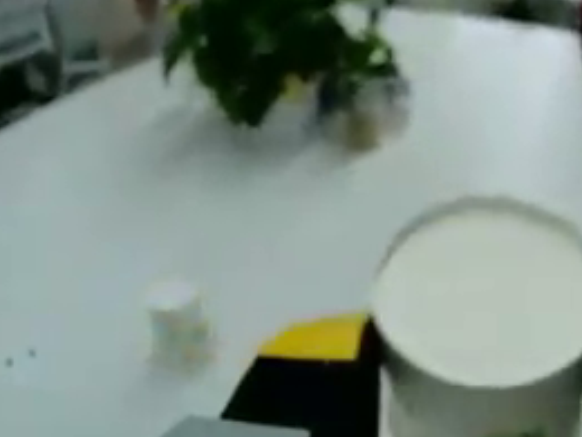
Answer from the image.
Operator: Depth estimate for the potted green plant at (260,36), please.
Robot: 0.651 m
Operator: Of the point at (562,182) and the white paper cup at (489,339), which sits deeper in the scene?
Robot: the point at (562,182)
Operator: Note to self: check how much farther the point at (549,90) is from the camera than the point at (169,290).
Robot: 0.565 m
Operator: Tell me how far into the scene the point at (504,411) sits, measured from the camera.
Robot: 0.090 m
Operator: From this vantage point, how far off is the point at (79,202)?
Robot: 0.705 m
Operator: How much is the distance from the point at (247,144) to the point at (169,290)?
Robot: 0.452 m
